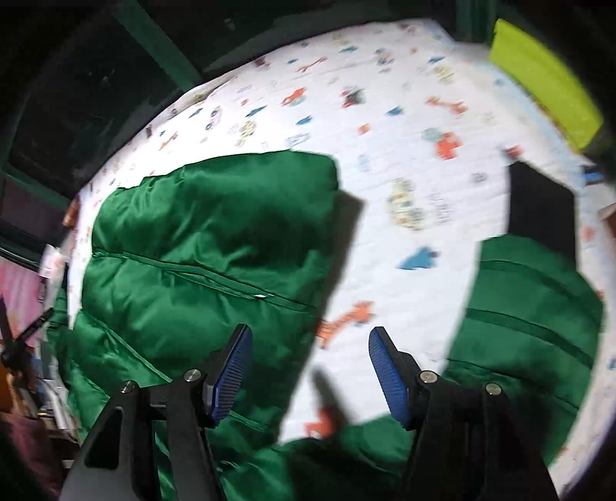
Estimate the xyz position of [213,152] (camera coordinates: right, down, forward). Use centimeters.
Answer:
(-11.9, -13.9, 25.6)

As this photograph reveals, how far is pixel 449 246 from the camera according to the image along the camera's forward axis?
0.151 m

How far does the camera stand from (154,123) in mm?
354

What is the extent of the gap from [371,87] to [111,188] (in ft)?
1.701

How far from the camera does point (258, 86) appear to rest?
275mm

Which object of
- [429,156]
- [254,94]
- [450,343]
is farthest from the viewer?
[254,94]

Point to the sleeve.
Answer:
(531, 308)

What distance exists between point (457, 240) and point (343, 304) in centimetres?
9.8

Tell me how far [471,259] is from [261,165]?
6.59 inches

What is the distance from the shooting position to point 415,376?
7.3 centimetres

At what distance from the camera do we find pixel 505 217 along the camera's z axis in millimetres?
139

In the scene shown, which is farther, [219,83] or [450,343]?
[219,83]

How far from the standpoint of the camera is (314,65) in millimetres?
262

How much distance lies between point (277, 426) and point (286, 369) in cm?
5.3

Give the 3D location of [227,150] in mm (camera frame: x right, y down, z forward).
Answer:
(-97, -136, 248)

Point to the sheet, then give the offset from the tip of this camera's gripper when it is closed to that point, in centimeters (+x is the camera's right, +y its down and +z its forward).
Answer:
(385,135), offset (7.2, -15.9, 6.4)

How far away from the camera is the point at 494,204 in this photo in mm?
144

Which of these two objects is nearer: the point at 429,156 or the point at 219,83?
the point at 429,156

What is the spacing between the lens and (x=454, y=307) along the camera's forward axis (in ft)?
0.460
